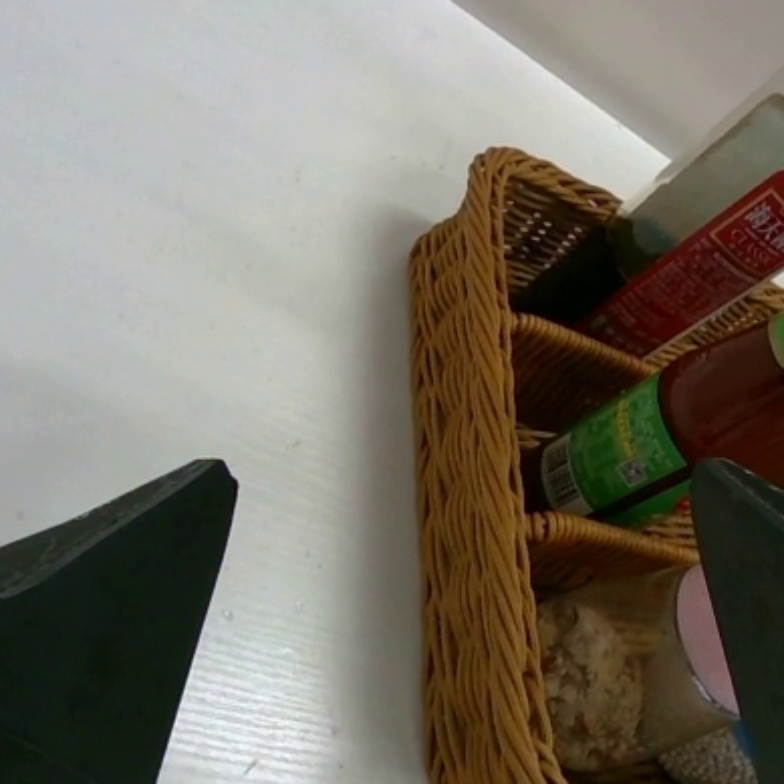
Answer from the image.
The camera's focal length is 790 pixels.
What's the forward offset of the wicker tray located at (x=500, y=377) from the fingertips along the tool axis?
10.1 cm
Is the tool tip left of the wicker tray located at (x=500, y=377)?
yes
